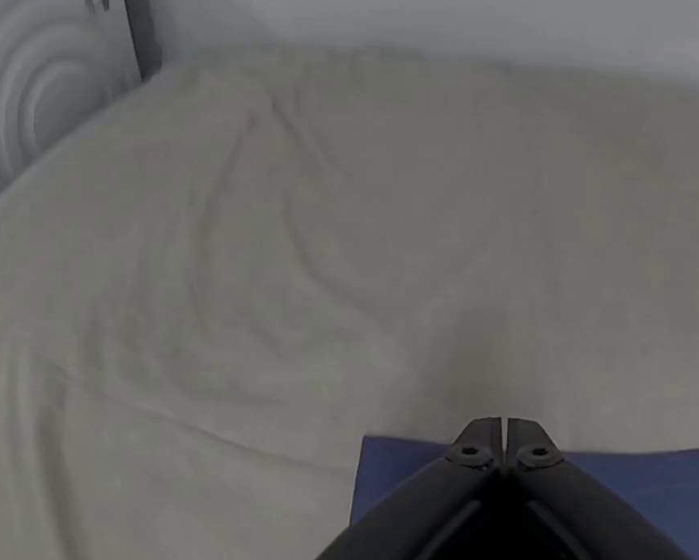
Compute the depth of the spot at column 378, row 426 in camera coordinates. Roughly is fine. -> 30 centimetres
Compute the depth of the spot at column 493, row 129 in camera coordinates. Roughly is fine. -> 57 centimetres
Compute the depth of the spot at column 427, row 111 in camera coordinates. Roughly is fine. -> 63 centimetres
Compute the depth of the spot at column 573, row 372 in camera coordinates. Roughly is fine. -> 30 centimetres
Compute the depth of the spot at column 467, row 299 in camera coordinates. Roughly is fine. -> 37 centimetres
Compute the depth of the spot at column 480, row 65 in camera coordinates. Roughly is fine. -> 76 centimetres
